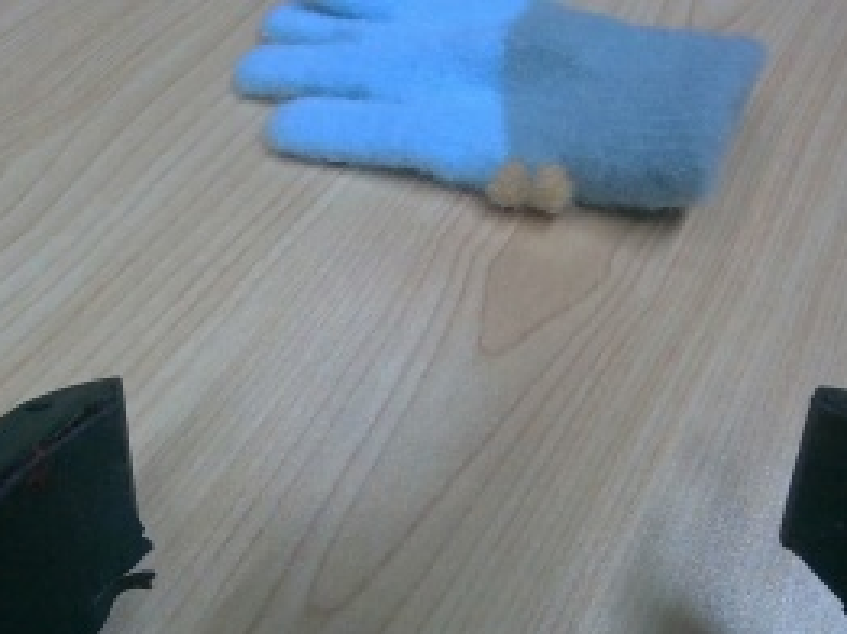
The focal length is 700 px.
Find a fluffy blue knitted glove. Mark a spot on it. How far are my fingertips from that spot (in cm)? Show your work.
Where the fingertips would meet: at (454, 435), depth ≈ 11.4 cm
Fluffy blue knitted glove: at (554, 105), depth ≈ 15.8 cm
Ahead = object depth - fingertip depth = 15.8 - 11.4 = 4.4 cm
Right of the fingertips ≈ 2.7 cm
Down from the fingertips ≈ -7.2 cm
Distance = sqrt(ahead^2 + right^2 + down^2) = sqrt(4.4^2 + 2.7^2 + (-7.2)^2) = 8.9 cm
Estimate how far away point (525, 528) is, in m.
0.117
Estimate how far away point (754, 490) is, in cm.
11.9
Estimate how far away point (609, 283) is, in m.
0.148
